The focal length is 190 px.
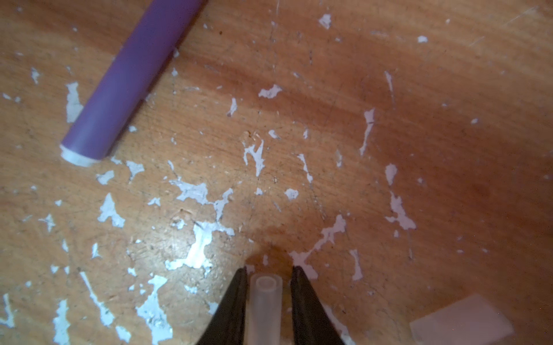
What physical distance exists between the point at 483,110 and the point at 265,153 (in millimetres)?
113

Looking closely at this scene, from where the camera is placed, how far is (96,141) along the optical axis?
0.088 m

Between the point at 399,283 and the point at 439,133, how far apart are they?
0.244ft

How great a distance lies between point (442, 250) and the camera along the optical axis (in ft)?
0.320

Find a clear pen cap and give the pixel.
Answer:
(265, 301)

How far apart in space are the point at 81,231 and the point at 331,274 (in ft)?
0.424

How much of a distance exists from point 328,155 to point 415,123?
1.85 inches

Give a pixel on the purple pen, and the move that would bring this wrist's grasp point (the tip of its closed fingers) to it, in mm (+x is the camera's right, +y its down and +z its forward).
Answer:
(119,83), offset (-66, -85, -8)

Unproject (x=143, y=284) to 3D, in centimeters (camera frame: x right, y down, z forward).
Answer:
(-6.4, 5.6, 9.8)

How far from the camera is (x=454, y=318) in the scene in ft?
0.311

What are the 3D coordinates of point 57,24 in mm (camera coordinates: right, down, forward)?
(-111, -70, 101)

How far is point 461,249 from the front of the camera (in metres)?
0.097

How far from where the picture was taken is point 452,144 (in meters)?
0.098

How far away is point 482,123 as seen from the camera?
9.8 cm

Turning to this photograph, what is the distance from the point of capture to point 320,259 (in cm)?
9.8

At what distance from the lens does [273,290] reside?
9.5 cm
